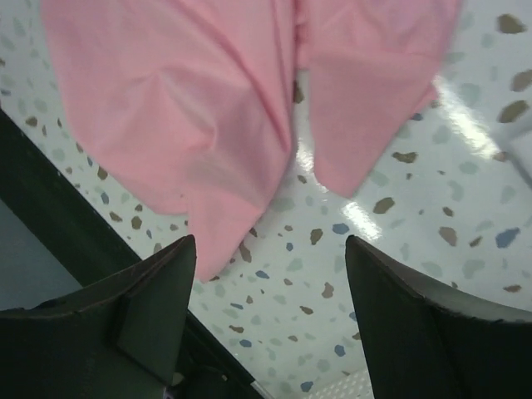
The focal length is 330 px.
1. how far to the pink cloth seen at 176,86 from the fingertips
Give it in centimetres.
Close to 23.4cm.
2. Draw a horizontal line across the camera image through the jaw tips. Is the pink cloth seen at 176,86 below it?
No.
